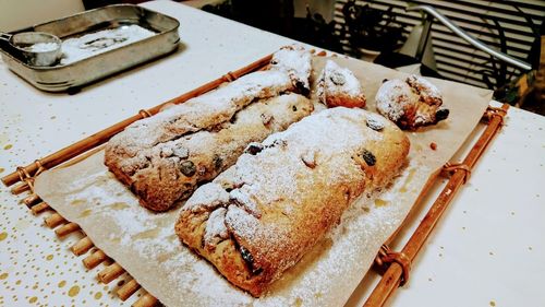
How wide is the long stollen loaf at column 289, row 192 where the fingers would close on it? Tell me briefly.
Looks like 3.9 inches.
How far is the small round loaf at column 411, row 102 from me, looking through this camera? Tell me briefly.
I'd say 21.1 inches.
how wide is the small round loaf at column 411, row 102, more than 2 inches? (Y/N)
Y.
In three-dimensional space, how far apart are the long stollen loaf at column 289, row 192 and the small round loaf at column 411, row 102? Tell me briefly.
They're about 8.5 inches apart.
